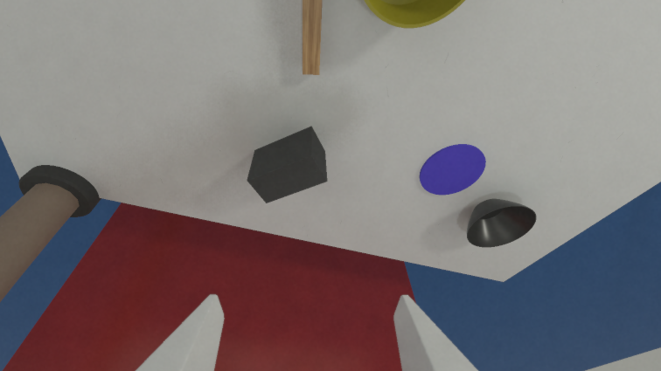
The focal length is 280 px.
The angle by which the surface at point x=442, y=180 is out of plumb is 90 deg.
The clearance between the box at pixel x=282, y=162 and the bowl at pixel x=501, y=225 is 25.4 cm.
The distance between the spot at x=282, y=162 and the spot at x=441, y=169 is 23.7 cm.
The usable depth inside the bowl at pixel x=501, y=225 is 4.1 cm.
